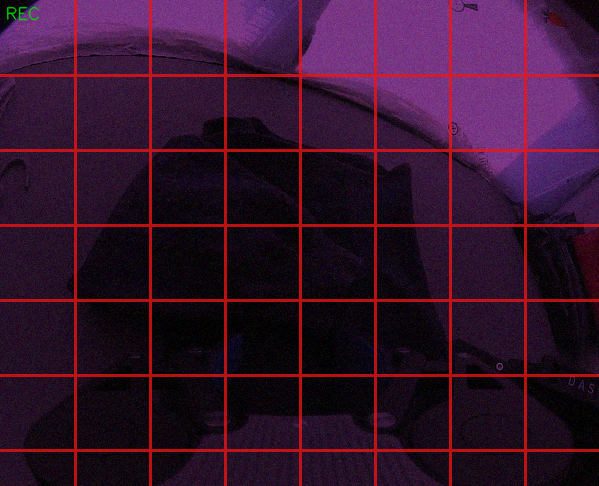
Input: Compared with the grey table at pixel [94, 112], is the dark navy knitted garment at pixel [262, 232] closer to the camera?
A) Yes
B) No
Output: A
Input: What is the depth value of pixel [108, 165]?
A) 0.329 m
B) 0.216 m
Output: B
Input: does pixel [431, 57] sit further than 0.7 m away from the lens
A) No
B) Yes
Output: A
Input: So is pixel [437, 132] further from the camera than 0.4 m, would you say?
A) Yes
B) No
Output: A
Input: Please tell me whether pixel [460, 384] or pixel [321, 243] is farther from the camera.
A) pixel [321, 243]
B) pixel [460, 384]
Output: A
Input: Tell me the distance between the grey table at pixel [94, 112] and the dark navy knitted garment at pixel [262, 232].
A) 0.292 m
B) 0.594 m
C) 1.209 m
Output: A
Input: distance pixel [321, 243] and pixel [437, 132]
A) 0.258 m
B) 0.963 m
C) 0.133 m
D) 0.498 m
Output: D
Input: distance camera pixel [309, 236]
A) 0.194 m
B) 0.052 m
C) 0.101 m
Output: A
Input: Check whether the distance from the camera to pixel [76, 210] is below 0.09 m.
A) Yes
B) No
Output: B
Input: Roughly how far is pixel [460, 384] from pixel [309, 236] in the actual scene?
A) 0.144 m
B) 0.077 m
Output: A
